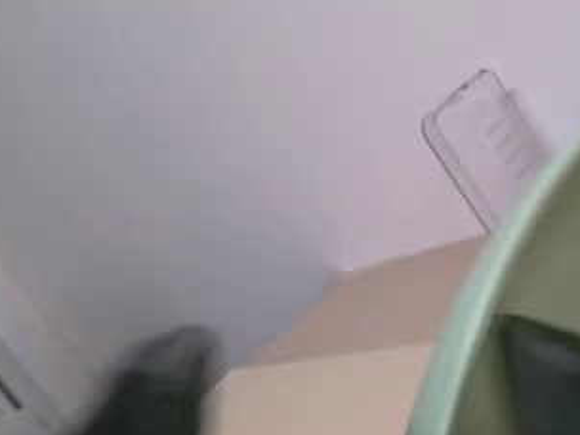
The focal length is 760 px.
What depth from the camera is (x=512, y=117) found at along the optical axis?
0.718 m

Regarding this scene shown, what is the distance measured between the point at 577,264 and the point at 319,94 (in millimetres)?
772

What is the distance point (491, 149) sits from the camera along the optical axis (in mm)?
748

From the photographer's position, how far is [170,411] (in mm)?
76

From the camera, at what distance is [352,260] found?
39.40 inches

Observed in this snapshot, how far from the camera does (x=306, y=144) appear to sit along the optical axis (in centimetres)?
93.5

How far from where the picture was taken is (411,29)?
0.783 meters

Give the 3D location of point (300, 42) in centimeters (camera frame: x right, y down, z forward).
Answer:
(1.1, -19.3, 86.2)

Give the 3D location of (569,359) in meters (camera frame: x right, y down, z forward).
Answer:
(0.030, 0.015, 0.080)

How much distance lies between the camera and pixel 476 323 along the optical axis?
88 millimetres

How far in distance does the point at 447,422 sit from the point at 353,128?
0.813 metres

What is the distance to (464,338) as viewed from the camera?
0.288 ft

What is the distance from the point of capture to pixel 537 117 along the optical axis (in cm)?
74.6

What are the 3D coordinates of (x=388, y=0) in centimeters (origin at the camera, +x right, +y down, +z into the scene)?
(9.8, -21.6, 78.1)
